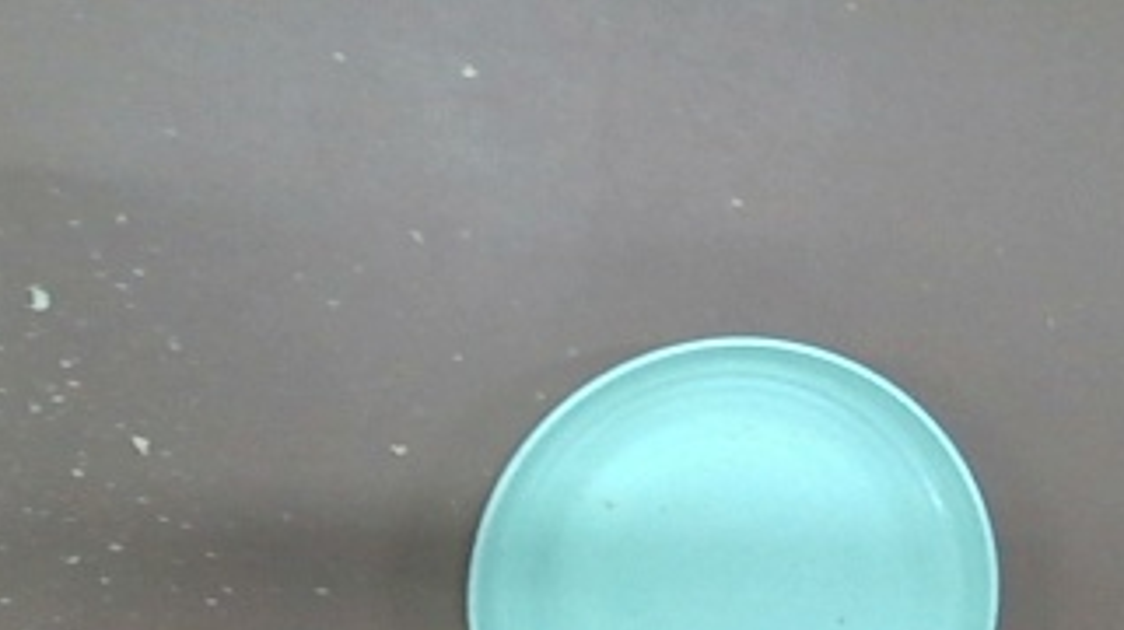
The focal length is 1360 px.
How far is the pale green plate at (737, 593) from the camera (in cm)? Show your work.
Physical size ≈ 20.0 cm
Edges: (467, 595), (999, 595)
Size in pixels = 999 - 467 = 532 px
Depth = focal length × physical size / size in pixels = 1360 × 20.0 / 532 = 51.1 cm
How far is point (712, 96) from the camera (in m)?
0.50
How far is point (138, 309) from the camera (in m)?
0.51
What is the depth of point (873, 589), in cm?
52.5
